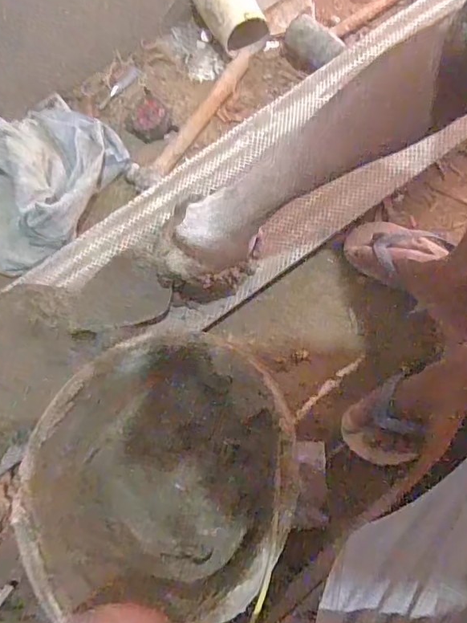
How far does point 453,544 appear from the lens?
1.229 ft

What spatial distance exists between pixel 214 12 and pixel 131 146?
0.271 m

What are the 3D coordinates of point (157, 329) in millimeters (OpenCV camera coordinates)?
(-98, 20, 690)

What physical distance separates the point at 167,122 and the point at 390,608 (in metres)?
0.713

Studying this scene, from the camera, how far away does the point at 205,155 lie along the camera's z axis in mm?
739

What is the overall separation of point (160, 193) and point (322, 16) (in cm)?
47.8

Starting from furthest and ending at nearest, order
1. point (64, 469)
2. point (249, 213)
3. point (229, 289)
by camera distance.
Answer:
point (229, 289), point (64, 469), point (249, 213)

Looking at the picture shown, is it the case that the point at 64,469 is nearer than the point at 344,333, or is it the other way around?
the point at 64,469

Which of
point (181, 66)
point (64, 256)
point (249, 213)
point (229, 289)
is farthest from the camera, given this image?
point (181, 66)

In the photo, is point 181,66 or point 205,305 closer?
point 205,305

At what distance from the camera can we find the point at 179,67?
33.88 inches

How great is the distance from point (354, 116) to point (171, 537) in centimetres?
54.2

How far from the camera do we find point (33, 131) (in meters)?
0.781

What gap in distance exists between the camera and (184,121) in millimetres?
812

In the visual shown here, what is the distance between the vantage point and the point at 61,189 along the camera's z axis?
763mm

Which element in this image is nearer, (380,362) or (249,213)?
(249,213)

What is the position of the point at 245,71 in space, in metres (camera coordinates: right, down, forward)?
(0.023, -0.429, 0.821)

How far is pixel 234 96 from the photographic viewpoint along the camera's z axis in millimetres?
808

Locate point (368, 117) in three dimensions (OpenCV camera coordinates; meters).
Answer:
(0.118, -0.170, 0.393)

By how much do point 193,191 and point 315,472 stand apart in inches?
16.87

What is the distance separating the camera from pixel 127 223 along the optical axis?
74.6cm

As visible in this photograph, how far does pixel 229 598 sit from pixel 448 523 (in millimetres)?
207

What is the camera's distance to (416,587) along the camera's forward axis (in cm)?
37.4
